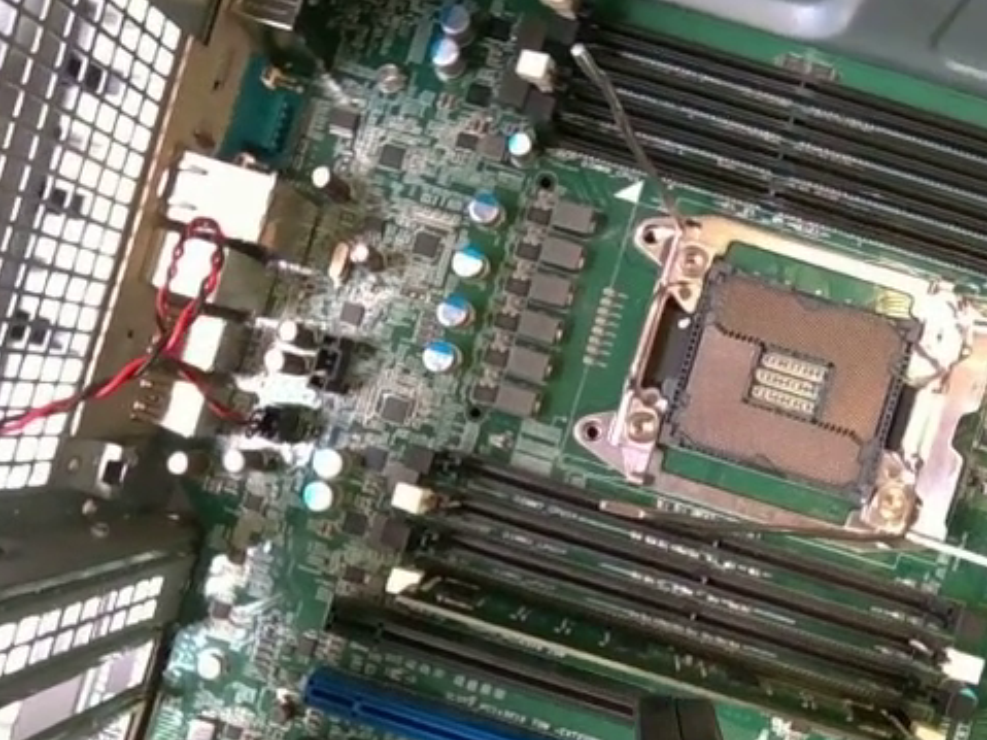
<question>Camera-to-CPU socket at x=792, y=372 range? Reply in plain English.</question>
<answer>It's about 8.8 inches away.</answer>
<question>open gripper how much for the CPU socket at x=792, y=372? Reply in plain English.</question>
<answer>Somewhere near 2.3 inches.</answer>
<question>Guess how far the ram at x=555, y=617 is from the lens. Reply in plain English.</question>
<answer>Looks like 8.6 inches.</answer>
